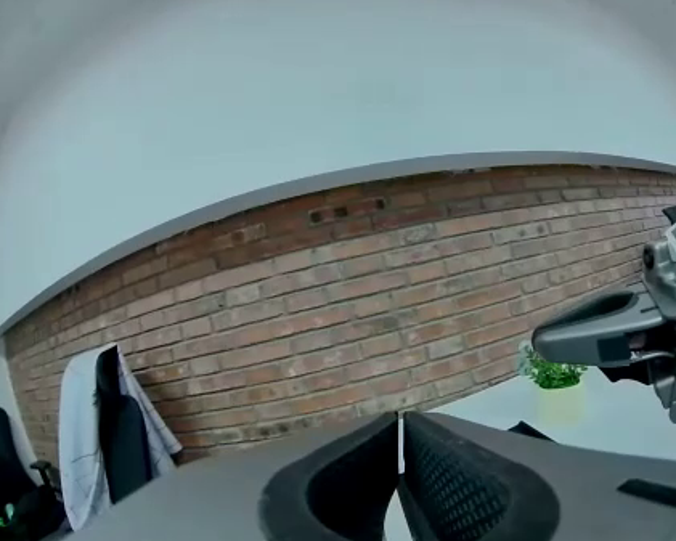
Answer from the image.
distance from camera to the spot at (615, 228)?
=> The depth is 0.625 m.
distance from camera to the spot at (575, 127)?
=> The depth is 0.553 m.
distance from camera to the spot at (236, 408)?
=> The depth is 0.713 m.
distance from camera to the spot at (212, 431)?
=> The depth is 0.716 m.
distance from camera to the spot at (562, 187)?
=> The depth is 0.681 m.
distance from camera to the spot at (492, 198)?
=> The depth is 0.707 m.
